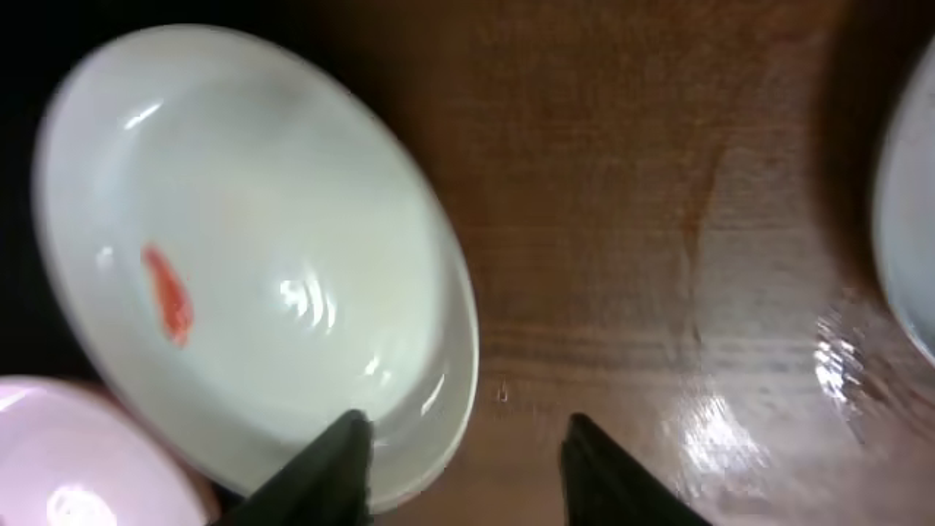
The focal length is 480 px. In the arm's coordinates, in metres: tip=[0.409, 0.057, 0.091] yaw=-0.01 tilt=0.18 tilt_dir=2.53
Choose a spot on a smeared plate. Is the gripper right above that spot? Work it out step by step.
Smeared plate: at (250, 263)
Where the gripper would land: (503, 268)
Gap right in the image ≈ -0.104 m
Gap up in the image ≈ 0.000 m
Image right, in the arm's axes = (cos(yaw), sin(yaw)) = (cos(-0.01), sin(-0.01)) = (1.000, -0.010)
Image up, in the arm's axes = (-sin(yaw), cos(yaw)) = (0.010, 1.000)
Move = gap right × image right + gap up × image up = -0.104 × (1.000, -0.010) + 0.000 × (0.010, 1.000) = (-0.104, 0.001) m
New position = tip + move = (0.409, 0.057) + (-0.104, 0.001) = (0.305, 0.058) m
Length of the move = √((-0.104)² + 0.001²) = 0.104 m
Lined up (within 0.02 m)? 0.104 ≥ 0.02, so no
